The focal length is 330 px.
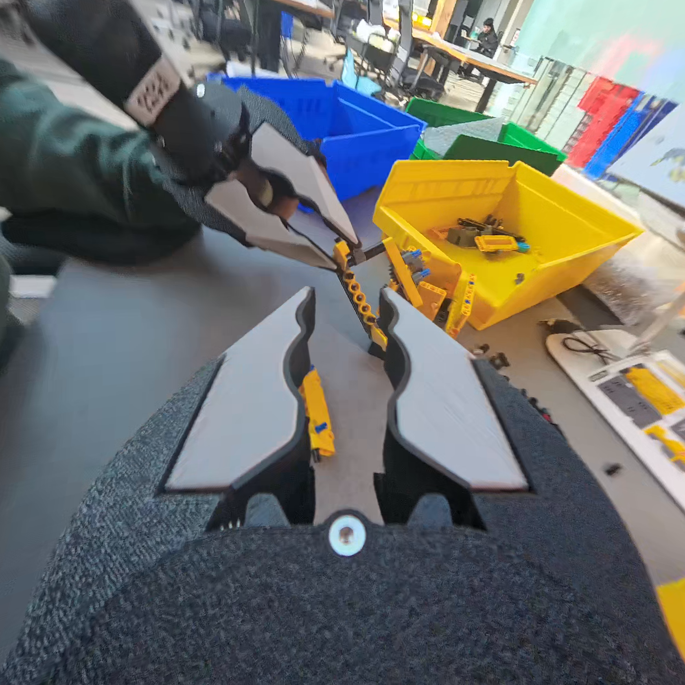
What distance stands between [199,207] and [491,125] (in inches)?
22.21

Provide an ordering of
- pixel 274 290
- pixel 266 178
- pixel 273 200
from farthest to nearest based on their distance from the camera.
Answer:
pixel 274 290, pixel 273 200, pixel 266 178

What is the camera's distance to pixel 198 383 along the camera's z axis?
0.285 ft

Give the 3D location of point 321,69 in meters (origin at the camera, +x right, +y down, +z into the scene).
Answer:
(-0.259, -3.347, 3.801)

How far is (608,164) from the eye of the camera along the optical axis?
378.6 centimetres

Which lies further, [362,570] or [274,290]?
[274,290]

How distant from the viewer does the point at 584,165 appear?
3.977m

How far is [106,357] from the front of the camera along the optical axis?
251 mm

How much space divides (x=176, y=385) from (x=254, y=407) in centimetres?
19.8

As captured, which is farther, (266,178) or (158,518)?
(266,178)

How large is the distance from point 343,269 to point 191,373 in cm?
14.5

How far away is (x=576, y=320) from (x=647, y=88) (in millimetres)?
4769

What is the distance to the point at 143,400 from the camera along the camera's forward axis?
0.777ft

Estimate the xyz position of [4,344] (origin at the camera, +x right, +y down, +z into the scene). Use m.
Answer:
(-0.240, 0.000, 0.240)

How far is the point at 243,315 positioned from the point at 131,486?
25.4 centimetres

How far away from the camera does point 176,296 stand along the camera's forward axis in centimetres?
30.3

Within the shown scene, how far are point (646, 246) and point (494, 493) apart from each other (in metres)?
3.468

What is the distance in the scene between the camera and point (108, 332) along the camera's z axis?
10.43 inches

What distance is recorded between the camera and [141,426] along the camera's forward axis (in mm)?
226

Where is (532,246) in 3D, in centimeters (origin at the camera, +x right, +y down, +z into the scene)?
(31.6, -16.3, 52.9)

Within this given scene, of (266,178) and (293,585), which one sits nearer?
(293,585)

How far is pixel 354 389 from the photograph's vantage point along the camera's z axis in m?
0.281

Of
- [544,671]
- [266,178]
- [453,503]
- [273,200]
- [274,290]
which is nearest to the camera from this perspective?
[544,671]
